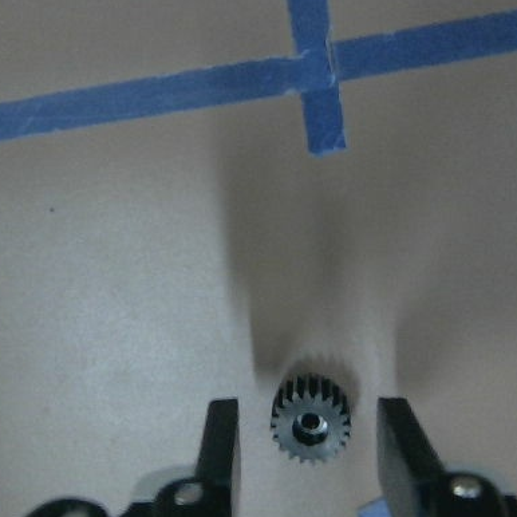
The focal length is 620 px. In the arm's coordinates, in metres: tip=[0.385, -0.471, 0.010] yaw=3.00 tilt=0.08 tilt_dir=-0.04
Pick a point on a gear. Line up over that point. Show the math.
Gear: pixel (310, 418)
Where the gripper would land: (307, 421)
Offset right in the image ~ 0.001 m
Offset up in the image ~ -0.001 m
Image right, in the arm's axes = (cos(yaw), sin(yaw)) = (cos(3.00), sin(3.00)) = (-0.990, 0.141)
Image up, in the arm's axes = (-sin(yaw), cos(yaw)) = (-0.141, -0.990)
Move = offset right * image right + offset up * image up = 0.001 * (-0.990, 0.141) + (-0.001) * (-0.141, -0.990) = (-0.001, 0.001) m
Goal = tip + move = (0.385, -0.471) + (-0.001, 0.001) = (0.384, -0.470) m
Length of the move = sqrt((-0.001)**2 + 0.001**2) = 0.001 m
Lined up to begin with (within 0.02 m)? 0.001 < 0.02, so yes
